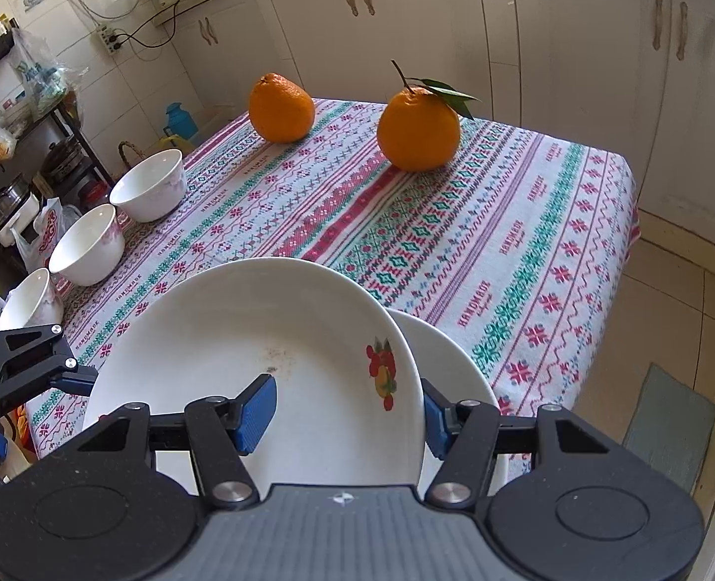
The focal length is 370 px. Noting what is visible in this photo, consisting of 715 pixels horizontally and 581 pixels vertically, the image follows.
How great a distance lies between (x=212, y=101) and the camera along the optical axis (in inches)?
66.85

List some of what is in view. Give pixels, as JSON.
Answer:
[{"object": "floor", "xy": [669, 306]}]

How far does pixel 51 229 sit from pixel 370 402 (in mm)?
1409

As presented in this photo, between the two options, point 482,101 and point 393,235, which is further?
point 482,101

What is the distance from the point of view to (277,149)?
443mm

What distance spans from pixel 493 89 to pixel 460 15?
229mm

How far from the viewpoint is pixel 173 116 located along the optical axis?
1.497 metres

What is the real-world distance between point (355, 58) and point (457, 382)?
1.188m

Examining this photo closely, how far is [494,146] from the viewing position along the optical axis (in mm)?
353

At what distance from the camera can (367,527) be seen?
48 mm

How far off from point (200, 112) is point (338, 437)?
2079mm

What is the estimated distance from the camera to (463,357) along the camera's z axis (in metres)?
0.167

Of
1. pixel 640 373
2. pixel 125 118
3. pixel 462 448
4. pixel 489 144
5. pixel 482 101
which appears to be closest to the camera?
pixel 462 448

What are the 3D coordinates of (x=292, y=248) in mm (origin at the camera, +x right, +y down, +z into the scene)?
(-57, -37, 321)

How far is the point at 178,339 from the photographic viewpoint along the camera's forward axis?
17.9 cm

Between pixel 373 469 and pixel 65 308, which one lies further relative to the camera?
pixel 65 308

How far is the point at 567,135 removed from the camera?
82.3cm

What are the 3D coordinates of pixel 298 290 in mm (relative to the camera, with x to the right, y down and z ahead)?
(-28, 0, 172)
